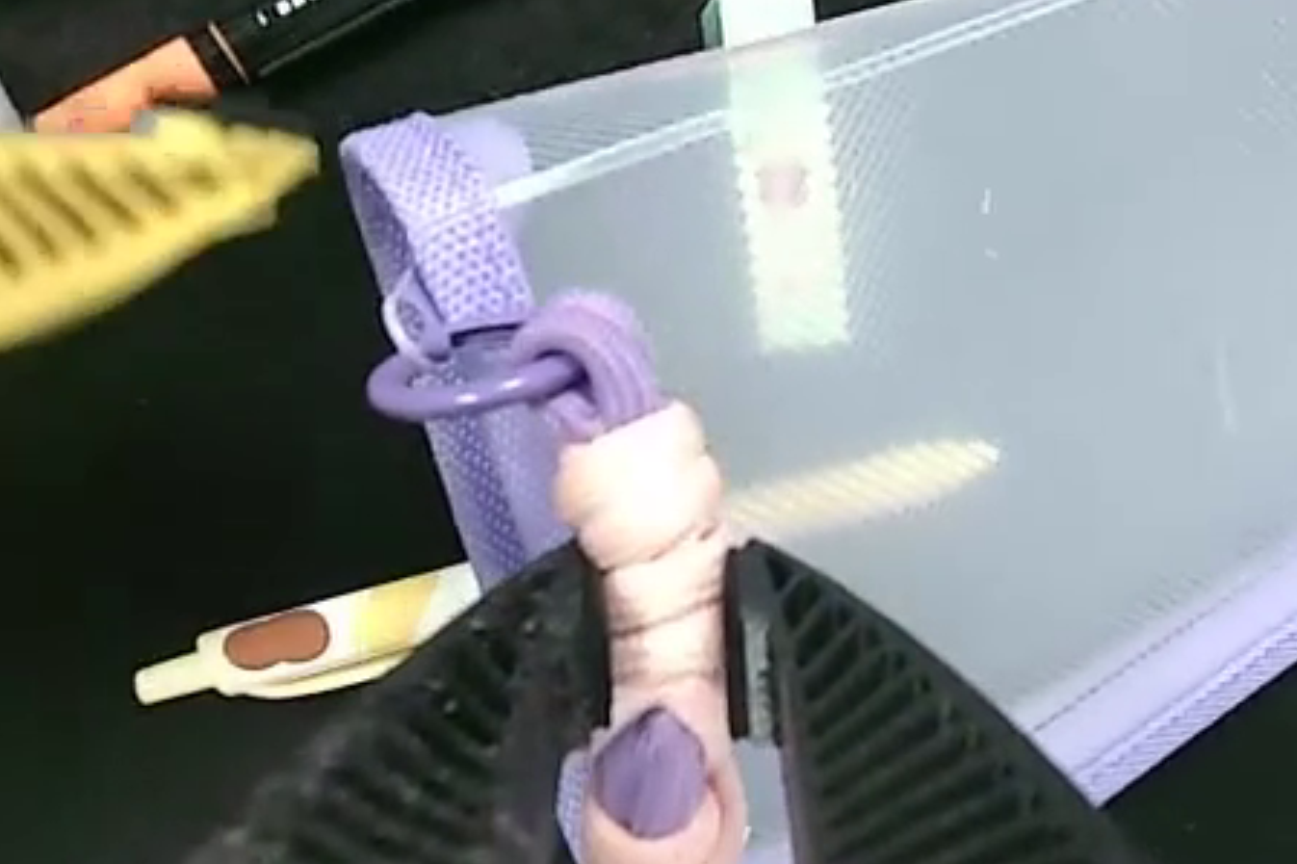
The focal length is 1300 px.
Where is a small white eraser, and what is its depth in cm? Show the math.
Pixel: (787, 7)
Endpoints: (704, 18), (813, 8)
Size in pixels = √((813 − 704)² + (18 − 8)²) = 109 px
True size ≈ 1.9 cm
Distance from the camera = focal length × true size / size in pixels = 1300 × 1.9 / 109 = 22.7 cm
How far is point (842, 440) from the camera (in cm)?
20.3
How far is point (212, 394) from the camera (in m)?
0.204
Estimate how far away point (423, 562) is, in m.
0.212
